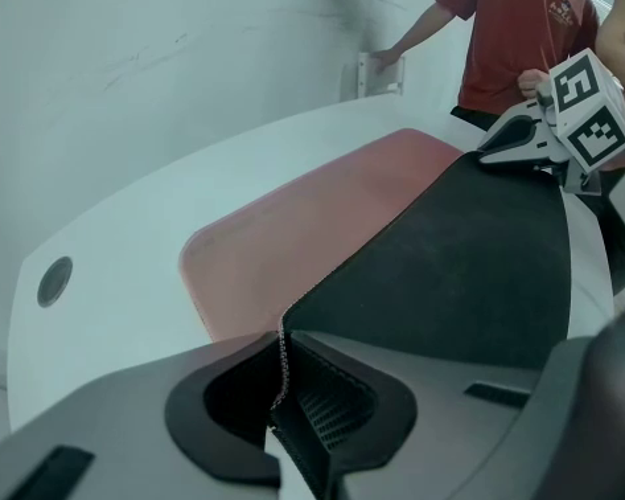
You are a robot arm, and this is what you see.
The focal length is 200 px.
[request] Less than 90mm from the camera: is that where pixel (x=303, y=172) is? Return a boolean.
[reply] false
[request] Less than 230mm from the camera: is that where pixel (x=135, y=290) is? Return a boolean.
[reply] true
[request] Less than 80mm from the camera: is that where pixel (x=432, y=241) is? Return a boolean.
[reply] false
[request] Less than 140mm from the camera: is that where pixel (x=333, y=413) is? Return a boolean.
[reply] true
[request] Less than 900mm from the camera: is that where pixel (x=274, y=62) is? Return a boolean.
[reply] true
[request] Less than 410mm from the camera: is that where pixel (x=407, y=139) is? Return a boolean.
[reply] true
